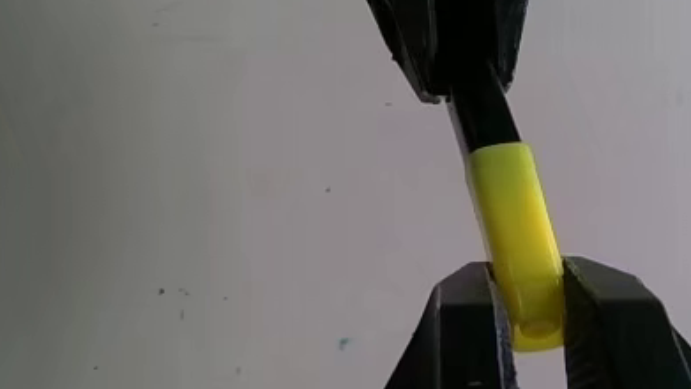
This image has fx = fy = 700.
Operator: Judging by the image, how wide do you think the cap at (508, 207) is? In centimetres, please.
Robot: 1
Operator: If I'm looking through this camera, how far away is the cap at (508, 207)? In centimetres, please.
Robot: 10
